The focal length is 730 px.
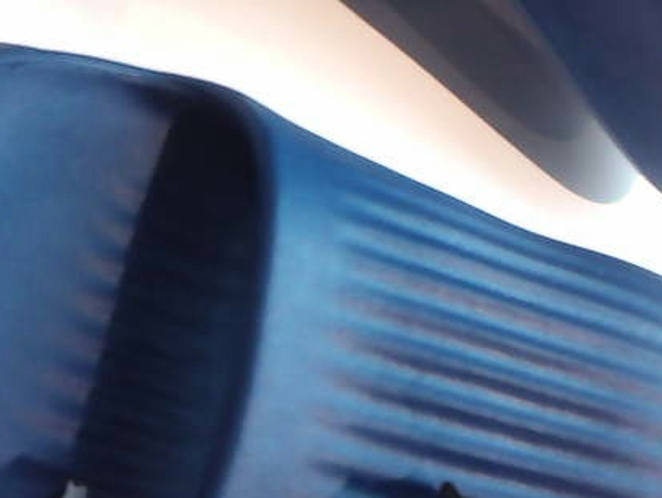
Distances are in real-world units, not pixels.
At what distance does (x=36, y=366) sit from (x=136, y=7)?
0.083m

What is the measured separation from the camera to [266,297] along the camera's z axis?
9.8cm

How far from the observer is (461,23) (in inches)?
8.96

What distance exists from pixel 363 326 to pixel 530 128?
158 mm

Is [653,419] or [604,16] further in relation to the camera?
[604,16]

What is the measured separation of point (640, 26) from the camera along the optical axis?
0.161 meters

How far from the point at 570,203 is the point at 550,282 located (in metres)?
0.137

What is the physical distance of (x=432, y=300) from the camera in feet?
0.363

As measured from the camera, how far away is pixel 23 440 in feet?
0.335

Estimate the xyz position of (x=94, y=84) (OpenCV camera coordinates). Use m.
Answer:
(-0.038, -0.026, 0.116)

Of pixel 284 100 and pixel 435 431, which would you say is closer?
pixel 435 431

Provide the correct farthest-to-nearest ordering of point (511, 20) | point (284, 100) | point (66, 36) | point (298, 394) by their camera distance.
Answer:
point (511, 20), point (284, 100), point (66, 36), point (298, 394)

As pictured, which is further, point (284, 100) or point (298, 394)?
point (284, 100)

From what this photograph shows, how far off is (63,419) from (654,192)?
24.6cm

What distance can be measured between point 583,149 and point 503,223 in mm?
148

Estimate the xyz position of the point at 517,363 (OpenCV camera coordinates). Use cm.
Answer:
(2.8, 1.7, 11.2)

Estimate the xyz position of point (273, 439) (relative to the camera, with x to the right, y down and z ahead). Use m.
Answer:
(-0.007, 0.024, 0.094)

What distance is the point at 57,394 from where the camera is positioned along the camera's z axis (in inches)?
4.18

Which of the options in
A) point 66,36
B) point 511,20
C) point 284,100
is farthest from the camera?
point 511,20

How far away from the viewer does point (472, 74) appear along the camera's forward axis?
0.226 metres

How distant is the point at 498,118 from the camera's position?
0.230m

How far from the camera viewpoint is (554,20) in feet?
0.544
